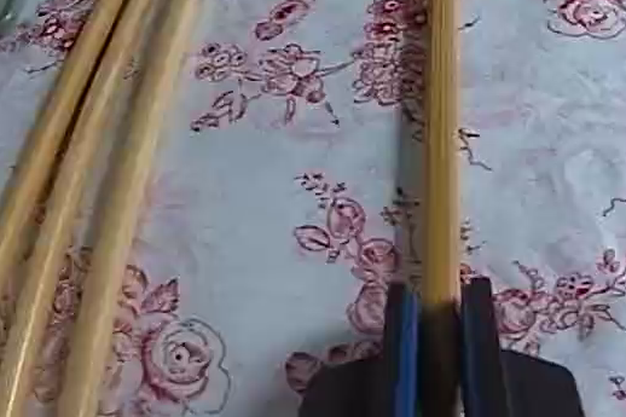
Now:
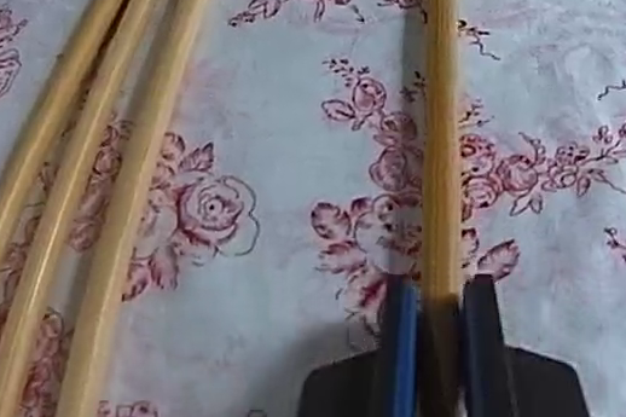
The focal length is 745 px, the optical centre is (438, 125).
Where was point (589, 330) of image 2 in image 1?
out of view
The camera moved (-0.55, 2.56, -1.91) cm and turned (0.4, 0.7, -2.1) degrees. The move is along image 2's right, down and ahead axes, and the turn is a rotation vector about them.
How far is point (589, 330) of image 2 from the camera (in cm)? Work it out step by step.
Same point in image 1: out of view, so can't triangulate
Estimated depth ≈ 12.7 cm
